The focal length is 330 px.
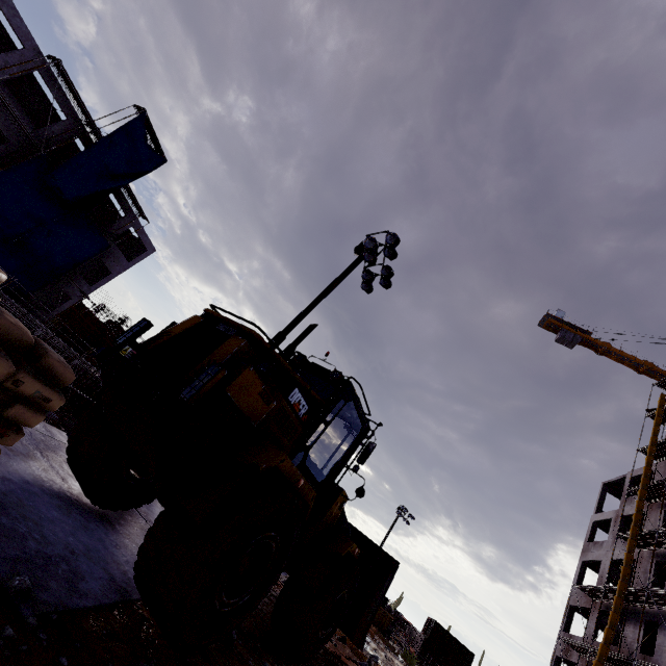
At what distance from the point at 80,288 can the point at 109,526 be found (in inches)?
1208

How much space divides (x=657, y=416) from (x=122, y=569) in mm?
38673

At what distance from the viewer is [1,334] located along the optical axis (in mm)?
2873

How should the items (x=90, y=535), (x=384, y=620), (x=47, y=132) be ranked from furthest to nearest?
1. (x=384, y=620)
2. (x=47, y=132)
3. (x=90, y=535)

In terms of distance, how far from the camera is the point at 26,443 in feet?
16.7

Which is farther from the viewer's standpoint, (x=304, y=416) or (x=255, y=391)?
(x=304, y=416)

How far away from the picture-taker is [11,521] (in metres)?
3.27

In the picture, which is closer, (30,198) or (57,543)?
(57,543)

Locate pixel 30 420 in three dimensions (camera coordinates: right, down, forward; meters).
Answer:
(-2.78, 0.81, 3.06)

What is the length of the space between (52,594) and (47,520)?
4.00ft

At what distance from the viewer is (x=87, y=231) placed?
2678cm

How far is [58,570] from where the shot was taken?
10.5 ft

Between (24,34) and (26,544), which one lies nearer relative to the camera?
(26,544)

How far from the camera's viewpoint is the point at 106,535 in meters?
4.60

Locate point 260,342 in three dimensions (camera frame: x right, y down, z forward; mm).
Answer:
(-988, 135, 4547)

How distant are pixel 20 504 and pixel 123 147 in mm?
30153

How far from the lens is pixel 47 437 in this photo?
6.04 metres

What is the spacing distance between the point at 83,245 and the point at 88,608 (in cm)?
3142

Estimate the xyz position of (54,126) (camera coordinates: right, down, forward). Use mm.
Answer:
(-19579, -14529, 23422)

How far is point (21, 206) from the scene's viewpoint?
22734mm

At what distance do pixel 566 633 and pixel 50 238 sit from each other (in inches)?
2034

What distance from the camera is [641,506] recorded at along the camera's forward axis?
24.2 meters

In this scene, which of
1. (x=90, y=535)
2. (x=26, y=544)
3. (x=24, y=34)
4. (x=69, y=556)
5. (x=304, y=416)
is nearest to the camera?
(x=26, y=544)
